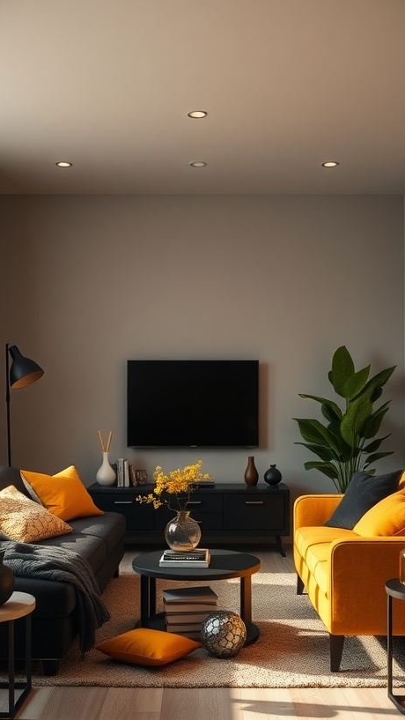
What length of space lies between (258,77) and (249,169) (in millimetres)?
1689

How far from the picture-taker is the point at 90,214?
21.8ft

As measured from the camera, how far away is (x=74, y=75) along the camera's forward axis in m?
4.16

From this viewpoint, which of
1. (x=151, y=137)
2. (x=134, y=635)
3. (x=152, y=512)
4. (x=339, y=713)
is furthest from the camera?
(x=152, y=512)

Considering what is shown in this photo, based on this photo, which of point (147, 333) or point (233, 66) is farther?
point (147, 333)

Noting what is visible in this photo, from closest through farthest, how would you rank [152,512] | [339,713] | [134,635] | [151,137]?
[339,713] < [134,635] < [151,137] < [152,512]

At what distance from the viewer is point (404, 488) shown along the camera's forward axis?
15.0ft

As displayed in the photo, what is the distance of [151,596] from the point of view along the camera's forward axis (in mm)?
4235

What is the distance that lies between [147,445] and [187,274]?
141 cm

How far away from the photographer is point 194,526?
13.8ft

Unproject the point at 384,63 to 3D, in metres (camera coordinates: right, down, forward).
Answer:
(0.88, -1.43, 4.03)

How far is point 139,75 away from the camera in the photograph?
13.6 feet

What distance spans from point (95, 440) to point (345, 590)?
11.3 feet

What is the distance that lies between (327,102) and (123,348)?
277 cm

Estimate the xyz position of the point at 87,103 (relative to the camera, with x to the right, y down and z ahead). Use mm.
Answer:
(-634, -1410, 4565)

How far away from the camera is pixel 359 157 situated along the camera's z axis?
5.57 m

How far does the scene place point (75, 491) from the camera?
16.7ft

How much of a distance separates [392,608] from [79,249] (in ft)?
13.9

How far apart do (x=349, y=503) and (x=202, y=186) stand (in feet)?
9.42

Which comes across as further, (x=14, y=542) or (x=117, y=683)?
(x=14, y=542)

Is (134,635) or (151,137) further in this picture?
(151,137)

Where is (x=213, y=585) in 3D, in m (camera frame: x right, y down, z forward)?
(0.07, 1.42, 5.09)

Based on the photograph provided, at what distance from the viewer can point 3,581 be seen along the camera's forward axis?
117 inches
